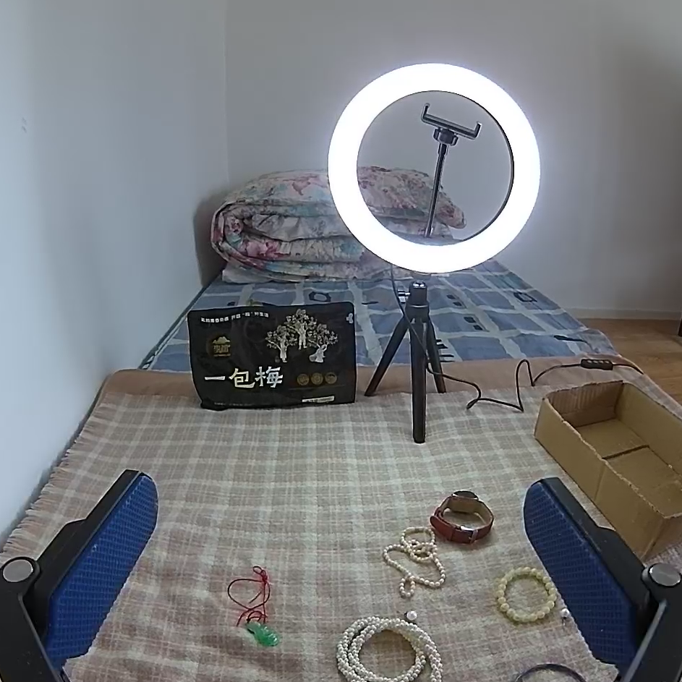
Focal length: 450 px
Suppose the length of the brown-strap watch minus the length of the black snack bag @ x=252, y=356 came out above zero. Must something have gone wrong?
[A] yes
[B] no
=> A
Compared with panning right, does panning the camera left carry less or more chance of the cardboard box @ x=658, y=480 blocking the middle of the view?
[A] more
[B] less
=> B
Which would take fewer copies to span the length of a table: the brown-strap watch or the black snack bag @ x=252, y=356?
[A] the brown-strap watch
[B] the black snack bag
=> B
